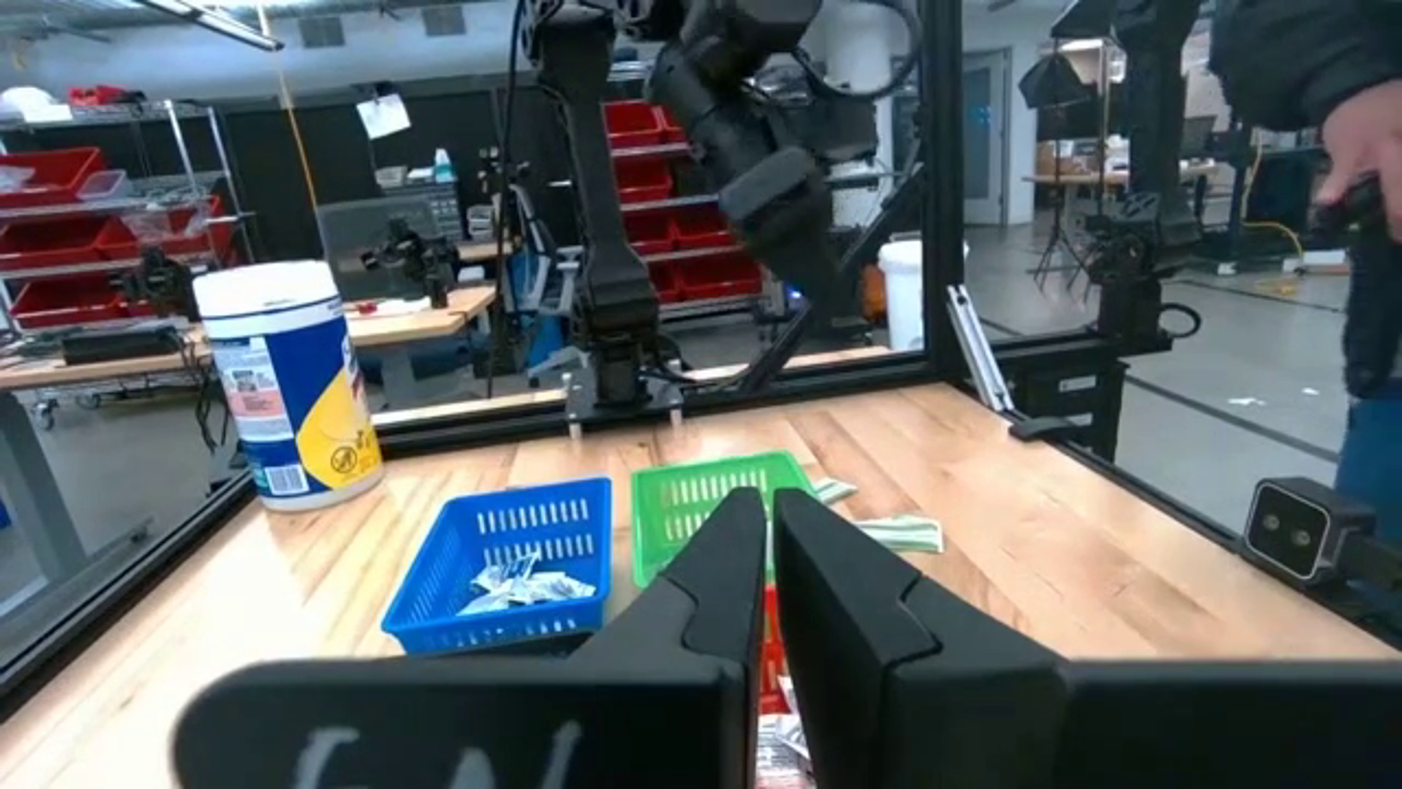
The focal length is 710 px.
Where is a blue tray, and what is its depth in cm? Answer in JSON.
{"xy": [553, 518], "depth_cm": 47.9}
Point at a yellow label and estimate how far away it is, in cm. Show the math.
Position in the image: (338, 446)
Opposite edges: (317, 401), (357, 481)
Span in the image = √((357 − 317)² + (481 − 401)²) = 89 px
Real span ≈ 8.0 cm
Depth = focal length × real span ÷ span in the image = 710 × 8.0 ÷ 89 = 63.8 cm
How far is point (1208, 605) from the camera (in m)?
0.377
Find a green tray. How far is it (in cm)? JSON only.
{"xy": [680, 492], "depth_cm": 49.1}
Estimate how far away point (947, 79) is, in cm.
69.0
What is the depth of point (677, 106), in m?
0.445
